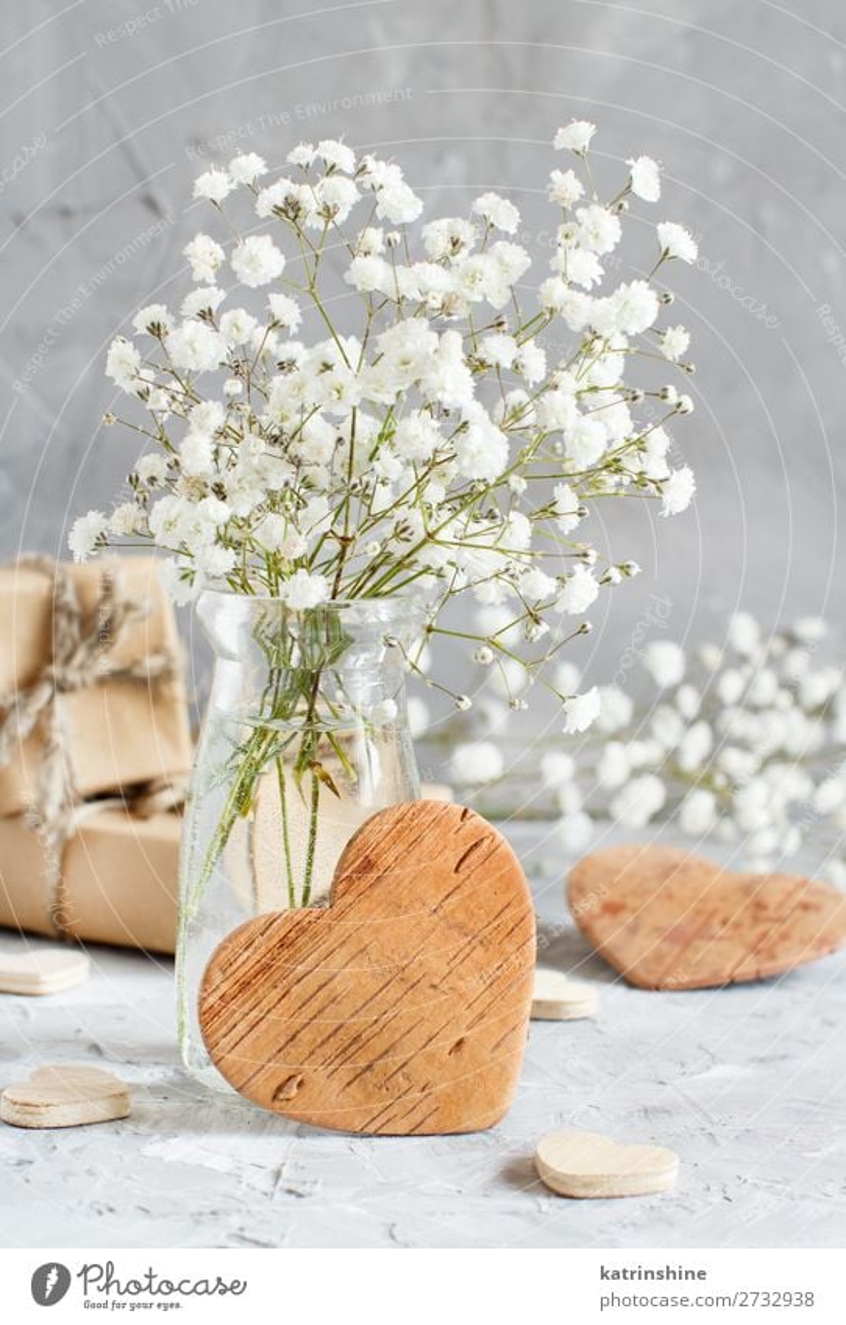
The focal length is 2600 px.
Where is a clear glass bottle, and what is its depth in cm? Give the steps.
Position in the image: (284, 768)
Endpoints: (181, 1054), (345, 604)
Apparent span = sqrt((345 - 181)^2 + (1054 - 604)^2) = 479 px
True span: about 10.4 cm
Depth = focal length * true span / apparent span = 2600 * 10.4 / 479 = 56.5 cm
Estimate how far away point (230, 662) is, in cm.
56.5
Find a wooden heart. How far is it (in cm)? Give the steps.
Position in the image: (384, 985)
Endpoints: (250, 1097), (518, 863)
Apparent span = sqrt((518 - 250)^2 + (1097 - 863)^2) = 356 px
True span: about 7.6 cm
Depth = focal length * true span / apparent span = 2600 * 7.6 / 356 = 55.5 cm
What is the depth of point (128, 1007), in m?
0.63
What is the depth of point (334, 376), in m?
0.51
